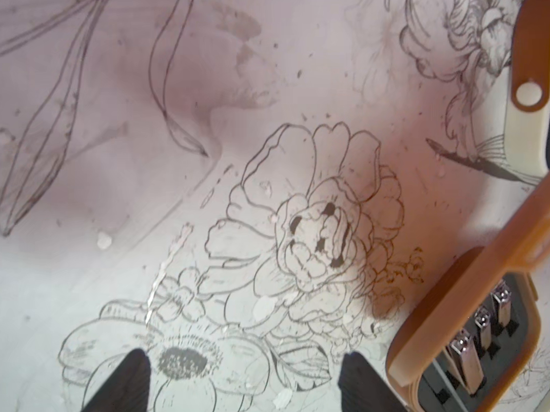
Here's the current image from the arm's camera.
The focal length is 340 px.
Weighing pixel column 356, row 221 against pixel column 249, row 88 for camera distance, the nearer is pixel column 249, row 88.
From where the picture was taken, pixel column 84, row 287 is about 0.127 meters away.
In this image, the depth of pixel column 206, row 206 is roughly 0.140 meters.
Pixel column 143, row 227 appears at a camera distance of 0.130 meters.
